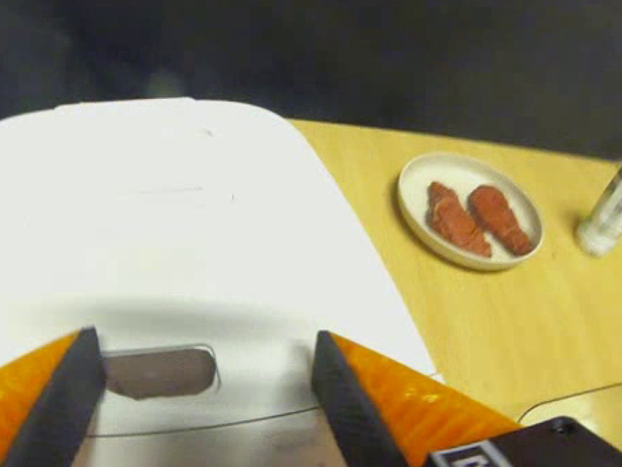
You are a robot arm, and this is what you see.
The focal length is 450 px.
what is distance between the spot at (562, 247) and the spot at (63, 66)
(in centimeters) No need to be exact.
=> 89 centimeters
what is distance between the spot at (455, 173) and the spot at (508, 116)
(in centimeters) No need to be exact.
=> 25 centimeters
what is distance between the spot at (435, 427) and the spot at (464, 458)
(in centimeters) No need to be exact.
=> 2 centimeters
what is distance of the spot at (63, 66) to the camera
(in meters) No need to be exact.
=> 0.67 meters
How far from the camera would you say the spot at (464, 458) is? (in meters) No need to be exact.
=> 0.09 meters
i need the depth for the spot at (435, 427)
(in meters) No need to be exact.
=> 0.11 meters
